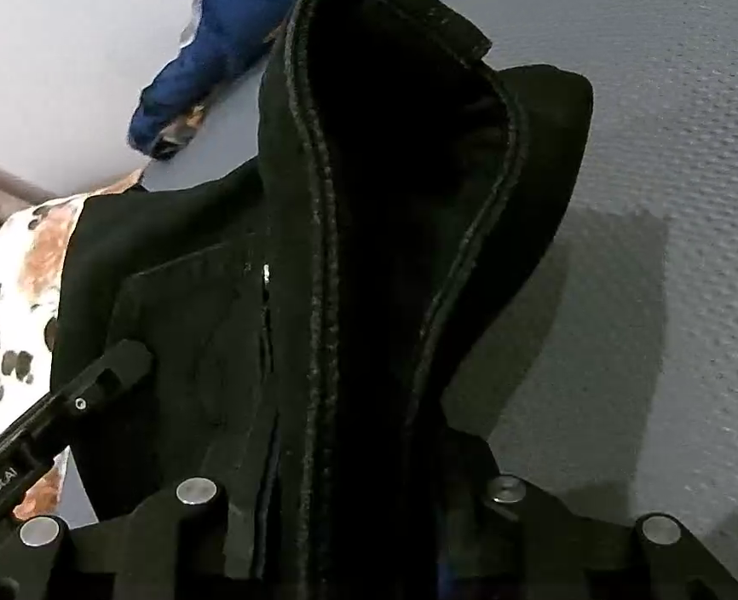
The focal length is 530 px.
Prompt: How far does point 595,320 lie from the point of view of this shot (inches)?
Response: roughly 6.5in

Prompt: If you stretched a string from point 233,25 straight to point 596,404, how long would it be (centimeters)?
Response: roughly 46.3cm

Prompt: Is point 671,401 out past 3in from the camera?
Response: yes

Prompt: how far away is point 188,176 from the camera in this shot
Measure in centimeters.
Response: roughly 58.9cm

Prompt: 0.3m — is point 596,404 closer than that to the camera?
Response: yes

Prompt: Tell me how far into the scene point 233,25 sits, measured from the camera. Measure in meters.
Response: roughly 0.447m

